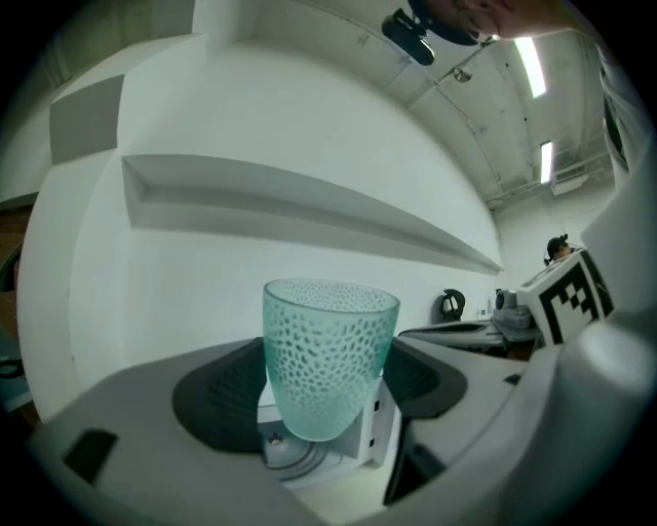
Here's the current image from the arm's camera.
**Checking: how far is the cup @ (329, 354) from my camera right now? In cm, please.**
5.6 centimeters.

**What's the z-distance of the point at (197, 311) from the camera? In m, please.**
0.347 meters.

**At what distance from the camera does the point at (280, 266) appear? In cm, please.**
48.2 centimeters.

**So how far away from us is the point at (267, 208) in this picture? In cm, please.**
49.3 centimeters.

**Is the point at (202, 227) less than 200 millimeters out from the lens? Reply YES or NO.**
NO.

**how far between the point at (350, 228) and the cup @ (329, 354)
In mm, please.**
619 millimeters.

